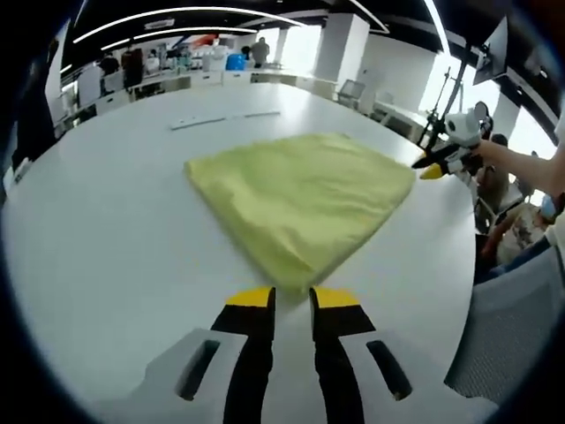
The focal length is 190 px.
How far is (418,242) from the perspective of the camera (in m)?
0.206

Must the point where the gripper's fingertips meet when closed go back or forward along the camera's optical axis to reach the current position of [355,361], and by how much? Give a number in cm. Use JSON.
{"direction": "back", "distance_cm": 7.6}

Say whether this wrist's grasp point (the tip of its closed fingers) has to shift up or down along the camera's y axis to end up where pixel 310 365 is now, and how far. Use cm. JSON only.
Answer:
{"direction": "down", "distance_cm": 6.0}

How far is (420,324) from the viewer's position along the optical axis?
123 mm

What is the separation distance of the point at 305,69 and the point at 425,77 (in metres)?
3.088

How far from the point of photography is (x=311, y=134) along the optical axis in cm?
37.4

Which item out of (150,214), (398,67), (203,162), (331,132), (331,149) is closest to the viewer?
(150,214)

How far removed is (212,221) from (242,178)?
0.072 metres

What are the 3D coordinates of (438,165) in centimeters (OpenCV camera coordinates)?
(29.8, -9.0, 28.6)

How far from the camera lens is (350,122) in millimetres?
544

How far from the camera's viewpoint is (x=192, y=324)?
4.30 inches

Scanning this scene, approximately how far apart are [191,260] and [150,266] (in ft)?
0.140

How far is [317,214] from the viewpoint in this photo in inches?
7.93

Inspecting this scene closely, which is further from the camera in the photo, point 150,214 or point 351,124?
point 351,124

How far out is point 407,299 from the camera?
0.473 ft

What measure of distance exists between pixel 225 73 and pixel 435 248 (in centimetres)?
249.6

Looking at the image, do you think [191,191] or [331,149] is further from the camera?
[331,149]

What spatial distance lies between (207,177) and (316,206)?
14.0 cm

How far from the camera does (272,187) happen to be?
226 mm

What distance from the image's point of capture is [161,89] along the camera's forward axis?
2908mm

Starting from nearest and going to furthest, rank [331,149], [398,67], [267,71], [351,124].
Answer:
[331,149], [351,124], [267,71], [398,67]

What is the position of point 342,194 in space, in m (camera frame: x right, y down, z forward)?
(0.067, -0.020, 0.242)

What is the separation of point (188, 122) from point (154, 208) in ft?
0.879

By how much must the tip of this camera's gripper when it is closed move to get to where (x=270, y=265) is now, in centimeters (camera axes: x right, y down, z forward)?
(-1.4, -0.4, 2.7)

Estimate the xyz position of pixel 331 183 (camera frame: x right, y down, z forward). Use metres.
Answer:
(0.056, -0.037, 0.256)

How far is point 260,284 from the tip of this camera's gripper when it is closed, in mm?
32
